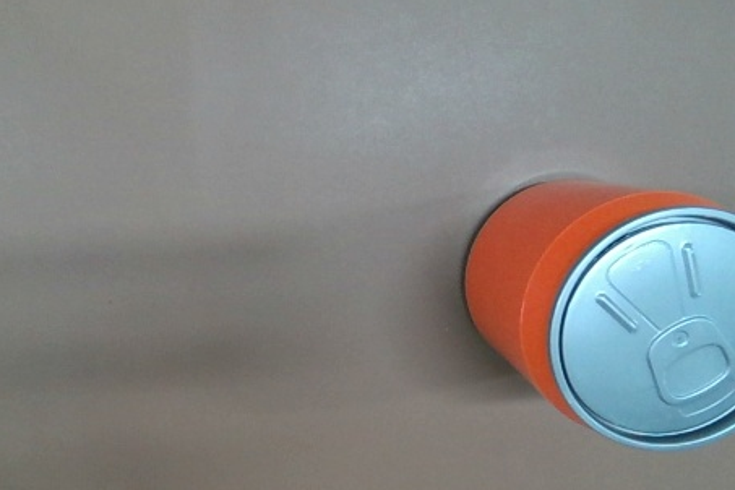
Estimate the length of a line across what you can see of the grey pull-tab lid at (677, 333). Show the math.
Actual size ≈ 16.2 cm
Endpoints: (677, 210), (677, 447)
Size in pixels = 447 - 210 = 237 px
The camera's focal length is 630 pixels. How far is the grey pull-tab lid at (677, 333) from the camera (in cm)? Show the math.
Depth = focal length × actual size / size in pixels = 630 × 16.2 / 237 = 43.1 cm
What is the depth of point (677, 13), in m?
0.541
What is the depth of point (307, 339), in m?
0.618
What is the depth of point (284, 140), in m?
0.576
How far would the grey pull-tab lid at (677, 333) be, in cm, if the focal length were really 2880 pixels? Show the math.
Depth = focal length × actual size / size in pixels = 2880 × 16.2 / 237 = 196.9 cm
